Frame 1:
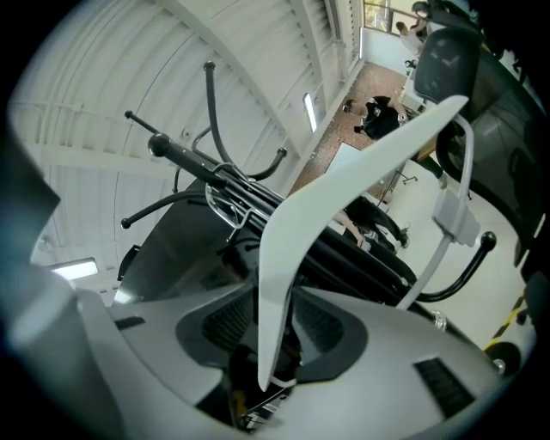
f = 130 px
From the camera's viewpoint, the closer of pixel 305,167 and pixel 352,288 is pixel 352,288.
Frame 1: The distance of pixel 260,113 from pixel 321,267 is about 2.55 metres.
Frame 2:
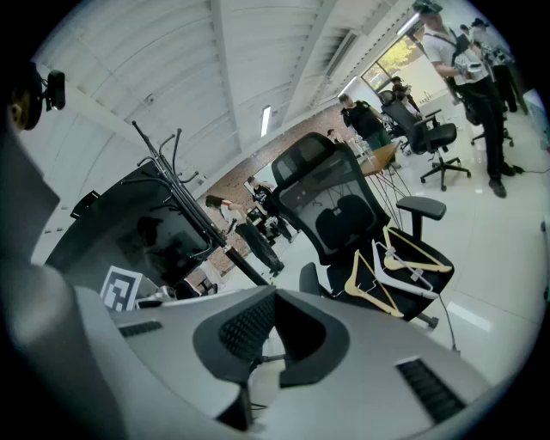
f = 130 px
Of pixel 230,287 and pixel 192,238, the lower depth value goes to pixel 192,238.
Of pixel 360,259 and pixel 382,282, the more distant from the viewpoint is pixel 360,259.
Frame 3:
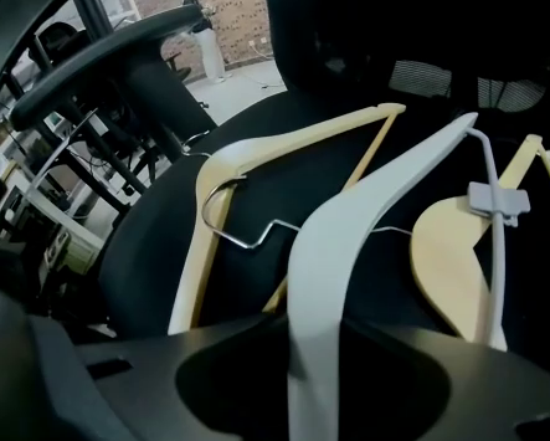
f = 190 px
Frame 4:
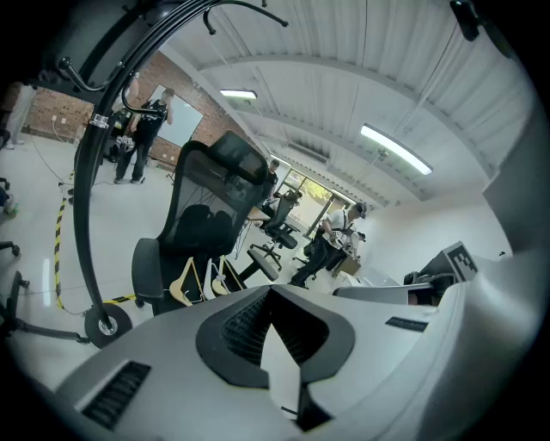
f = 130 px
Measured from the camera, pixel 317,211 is 4.88 metres away.
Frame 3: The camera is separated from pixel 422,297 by 0.09 metres.
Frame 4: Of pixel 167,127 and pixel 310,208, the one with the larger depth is pixel 310,208.
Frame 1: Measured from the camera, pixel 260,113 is 1.86 metres away.
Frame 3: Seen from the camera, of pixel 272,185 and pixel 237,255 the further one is pixel 272,185.
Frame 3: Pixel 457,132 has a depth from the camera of 0.12 metres.
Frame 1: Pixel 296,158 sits 3.62 metres from the camera.
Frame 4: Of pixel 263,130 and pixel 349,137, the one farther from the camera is pixel 263,130.
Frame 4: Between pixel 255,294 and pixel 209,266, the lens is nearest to pixel 255,294.
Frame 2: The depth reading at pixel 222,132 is 2.59 metres.
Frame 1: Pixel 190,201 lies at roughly 0.44 metres from the camera.
